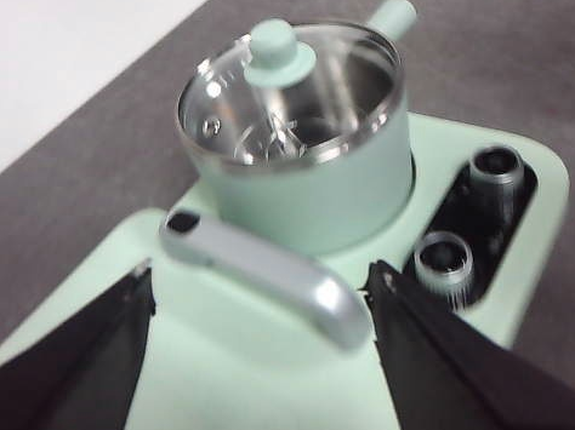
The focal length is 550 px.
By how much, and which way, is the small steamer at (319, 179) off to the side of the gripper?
Right by 3.4 centimeters.

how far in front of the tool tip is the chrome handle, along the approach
14.5 centimeters.

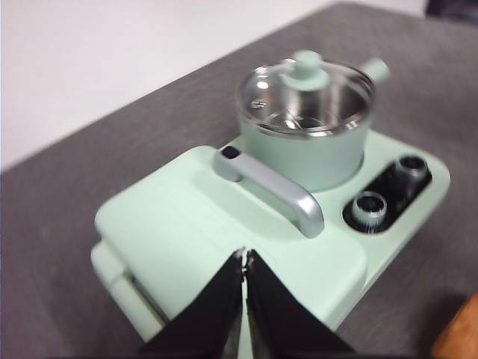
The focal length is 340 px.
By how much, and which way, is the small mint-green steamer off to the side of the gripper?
Right by 6.2 centimeters.

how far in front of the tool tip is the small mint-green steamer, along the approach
23.3 centimeters.

